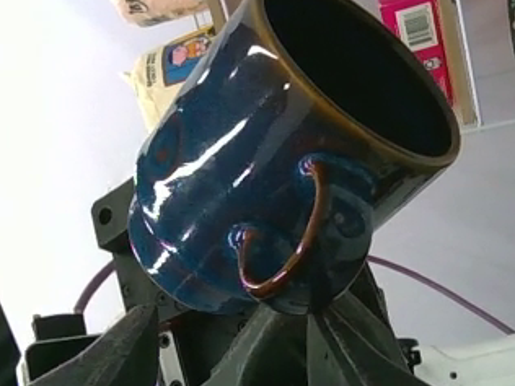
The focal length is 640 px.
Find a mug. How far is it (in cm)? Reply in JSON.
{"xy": [308, 127], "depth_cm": 13.1}
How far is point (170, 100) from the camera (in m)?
0.60
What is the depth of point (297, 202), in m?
0.14
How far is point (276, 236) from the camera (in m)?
0.14
